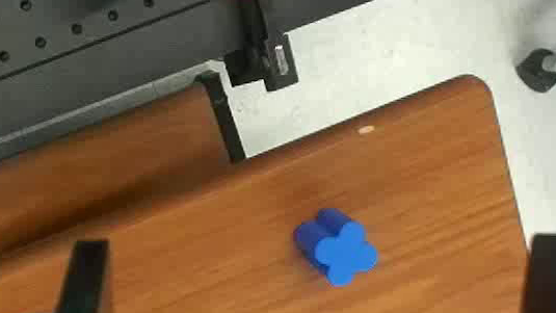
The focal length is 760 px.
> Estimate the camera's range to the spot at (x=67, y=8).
About 48.9 centimeters.
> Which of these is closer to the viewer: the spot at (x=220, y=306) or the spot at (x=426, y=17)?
The spot at (x=220, y=306).
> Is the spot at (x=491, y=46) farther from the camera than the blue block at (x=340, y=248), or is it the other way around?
The spot at (x=491, y=46).
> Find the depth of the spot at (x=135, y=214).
About 51.0 centimeters.
